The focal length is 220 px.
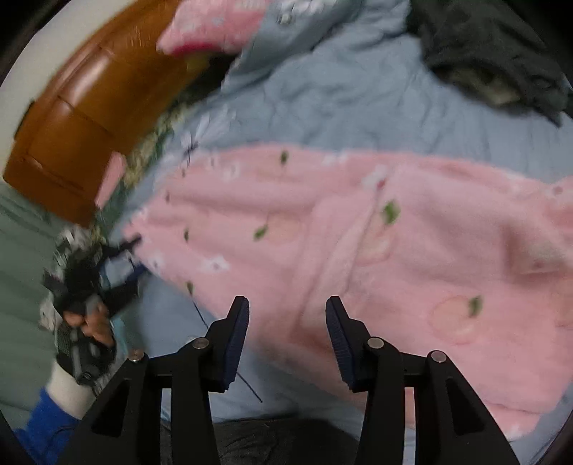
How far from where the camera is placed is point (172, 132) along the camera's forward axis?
0.564 metres

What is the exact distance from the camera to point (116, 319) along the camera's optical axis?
0.339 meters

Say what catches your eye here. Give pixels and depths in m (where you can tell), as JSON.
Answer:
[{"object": "blue flowered bed cover", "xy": [340, 104], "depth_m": 0.244}, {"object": "dark grey garment", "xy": [491, 53]}, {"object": "fluffy pink garment", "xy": [358, 250], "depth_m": 0.148}, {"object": "thin dark cord", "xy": [249, 387]}]

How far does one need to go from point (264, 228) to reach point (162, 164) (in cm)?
40.4

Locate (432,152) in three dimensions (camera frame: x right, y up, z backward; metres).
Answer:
(0.153, 0.096, -0.175)

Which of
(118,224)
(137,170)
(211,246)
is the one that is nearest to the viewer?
(211,246)

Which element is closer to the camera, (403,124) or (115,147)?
(403,124)

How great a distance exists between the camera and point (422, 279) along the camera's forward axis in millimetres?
124

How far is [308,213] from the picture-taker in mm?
196

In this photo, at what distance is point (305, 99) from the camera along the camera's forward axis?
25.7 centimetres

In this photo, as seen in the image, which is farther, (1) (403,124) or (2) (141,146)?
(2) (141,146)

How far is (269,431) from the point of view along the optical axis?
15.3 centimetres

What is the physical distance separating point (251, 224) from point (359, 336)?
169mm

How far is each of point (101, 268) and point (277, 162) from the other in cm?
28.3

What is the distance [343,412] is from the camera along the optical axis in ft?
0.491

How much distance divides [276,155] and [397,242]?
0.566 ft

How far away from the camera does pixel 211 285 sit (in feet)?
0.714

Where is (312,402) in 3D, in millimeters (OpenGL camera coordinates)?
(25, -145, -165)
